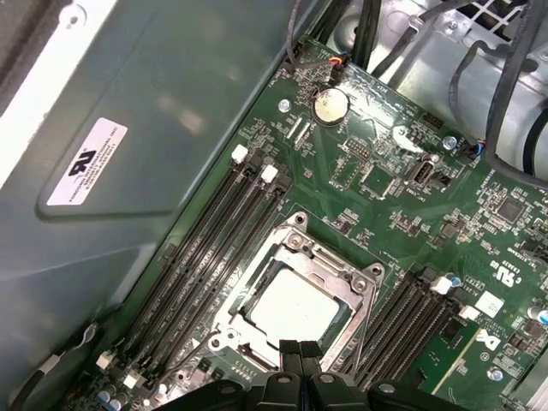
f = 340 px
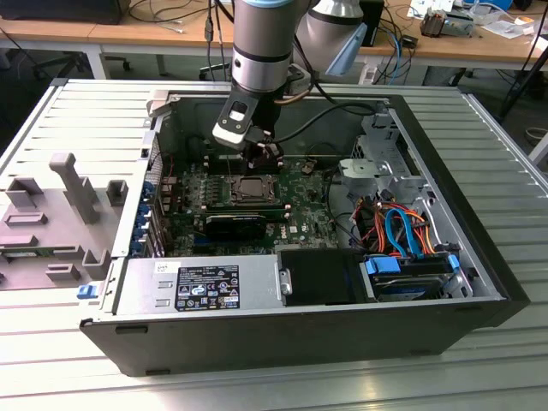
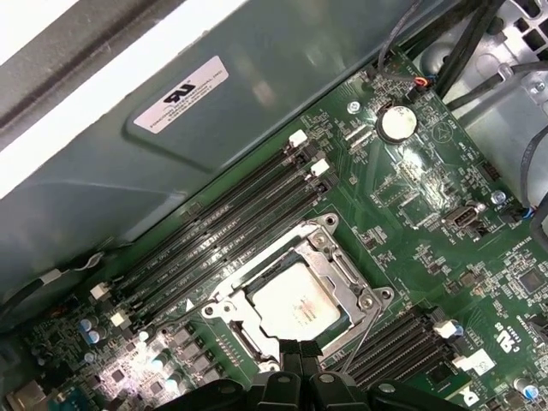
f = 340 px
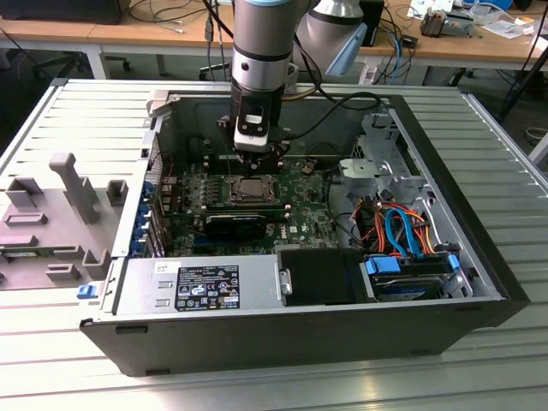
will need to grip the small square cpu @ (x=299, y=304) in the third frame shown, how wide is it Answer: 4.4 centimeters
